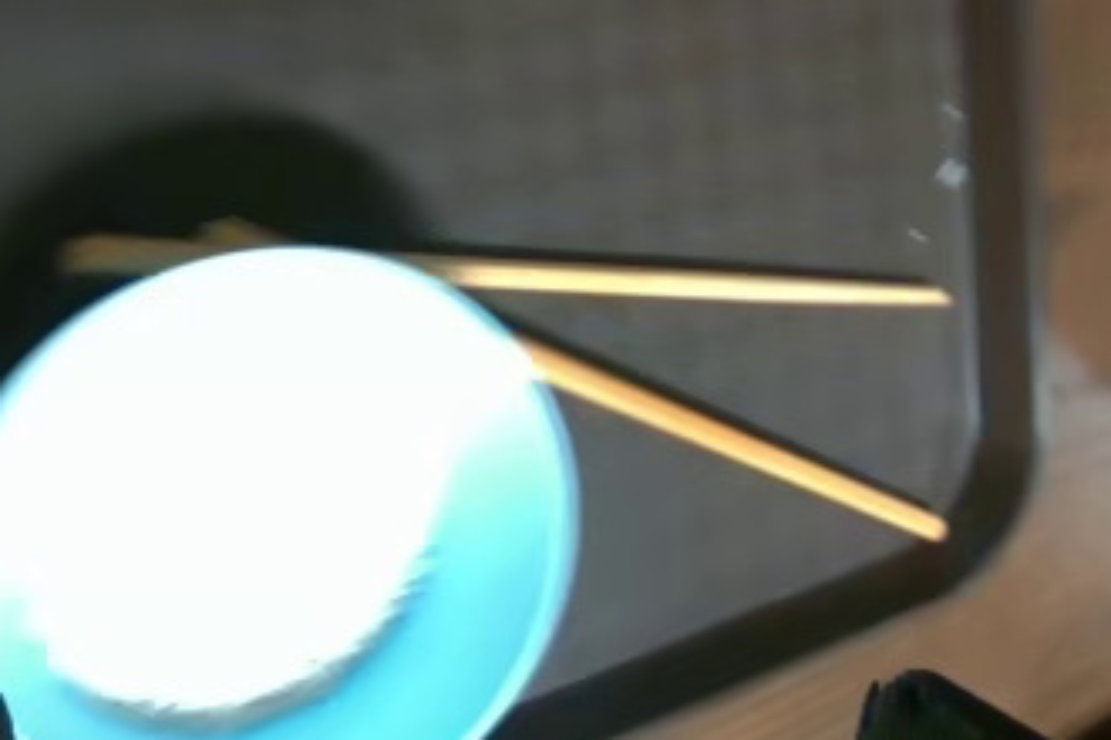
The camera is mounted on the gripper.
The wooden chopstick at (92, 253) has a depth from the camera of 0.234 m.
